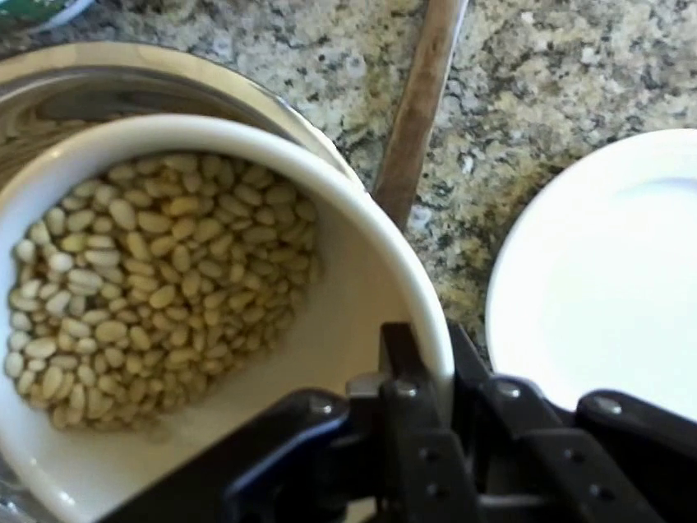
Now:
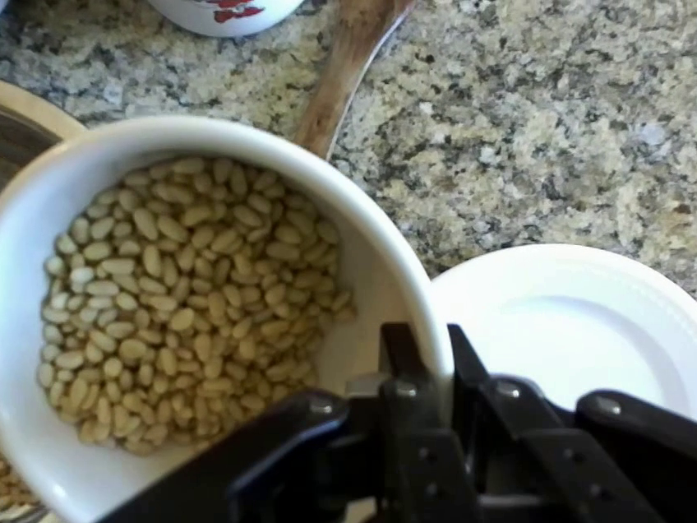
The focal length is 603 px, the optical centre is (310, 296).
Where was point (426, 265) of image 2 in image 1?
[538, 168]
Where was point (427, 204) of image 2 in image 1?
[536, 111]
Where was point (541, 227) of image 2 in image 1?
[641, 117]
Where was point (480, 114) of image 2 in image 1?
[578, 17]
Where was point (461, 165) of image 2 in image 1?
[564, 69]
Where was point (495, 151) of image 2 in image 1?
[595, 51]
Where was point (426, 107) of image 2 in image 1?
[527, 16]
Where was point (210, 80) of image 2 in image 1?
[317, 19]
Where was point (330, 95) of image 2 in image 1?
[442, 18]
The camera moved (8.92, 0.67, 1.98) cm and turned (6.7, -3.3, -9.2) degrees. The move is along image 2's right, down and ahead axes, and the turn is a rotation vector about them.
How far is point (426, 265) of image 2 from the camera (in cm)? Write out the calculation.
In image 1: (538, 168)
Lens distortion: small
With the camera's turn undone = (538, 168) rotated by (-6.7, 3.3, 9.2) degrees = (587, 279)
Disparity in x = 587 - 426 = 161 px
Pixels from centre = 587 - 310 = 277 px
Depth = (focal length * move right - pixels from centre * move ahead) / disparity = (603 * 8.92 - 277 * 1.98) / 161 = (5378.76 - 548.46) / 161 = 4830.3 / 161 = 30.0 cm
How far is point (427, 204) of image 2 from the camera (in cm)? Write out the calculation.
In image 1: (536, 111)
Lens distortion: small
With the camera's turn undone = (536, 111) rotated by (-6.7, 3.3, 9.2) degrees = (591, 223)
Disparity in x = 591 - 427 = 164 px
Pixels from centre = 591 - 310 = 281 px
Depth = (focal length * move right - pixels from centre * move ahead) / disparity = (603 * 8.92 - 281 * 1.98) / 164 = (5378.76 - 556.38) / 164 = 4822.38 / 164 = 29.4 cm
